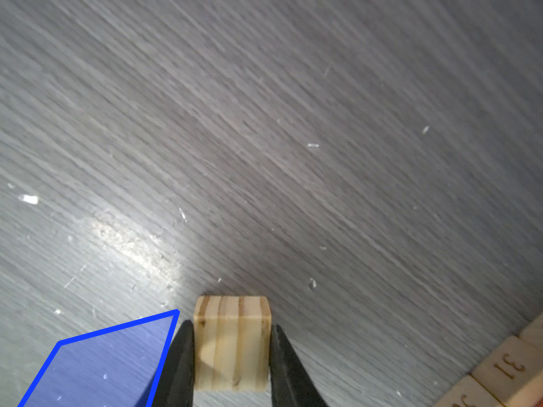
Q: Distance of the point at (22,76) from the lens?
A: about 71 millimetres
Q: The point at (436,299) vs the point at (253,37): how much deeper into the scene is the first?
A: about 28 millimetres
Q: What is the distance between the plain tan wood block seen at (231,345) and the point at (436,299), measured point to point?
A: about 88 millimetres
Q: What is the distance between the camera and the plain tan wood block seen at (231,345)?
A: about 84 millimetres
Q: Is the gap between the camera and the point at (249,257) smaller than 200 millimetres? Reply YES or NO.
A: YES
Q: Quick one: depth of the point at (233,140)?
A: about 84 millimetres
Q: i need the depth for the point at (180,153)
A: about 83 millimetres
